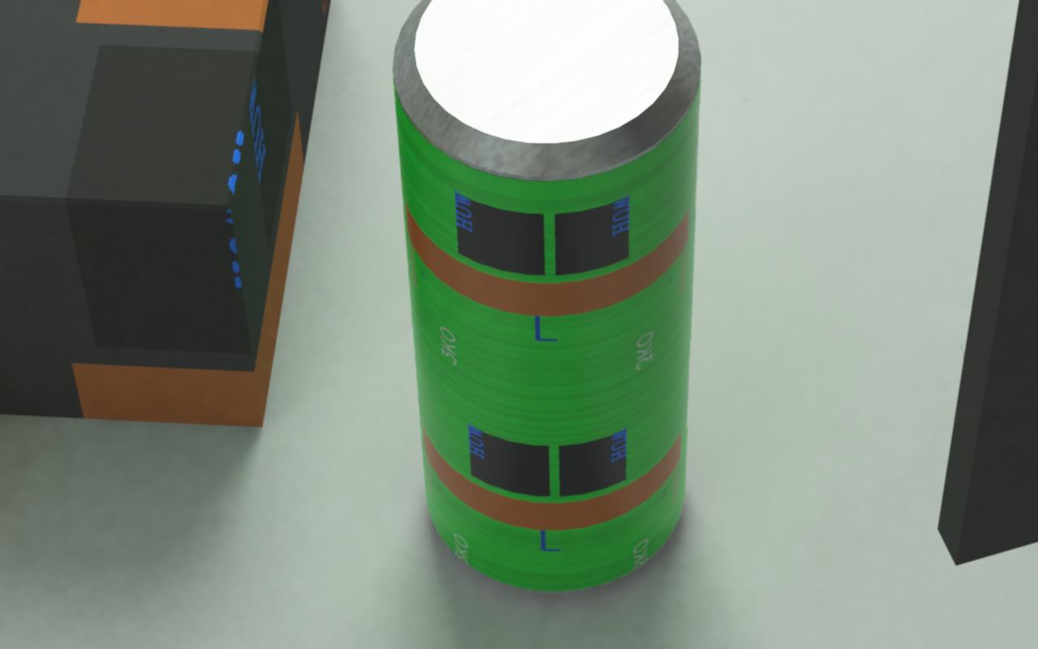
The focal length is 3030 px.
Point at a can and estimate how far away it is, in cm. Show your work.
Pixel: (551, 277)
Endpoints: (410, 296), (692, 296)
Span in the image = 692 - 410 = 282 px
Real span ~ 5.2 cm
Distance from the camera = focal length * real span / span in the image = 3030 * 5.2 / 282 = 55.9 cm
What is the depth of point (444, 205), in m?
0.519
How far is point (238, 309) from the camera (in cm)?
60.2
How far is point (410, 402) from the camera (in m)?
0.637
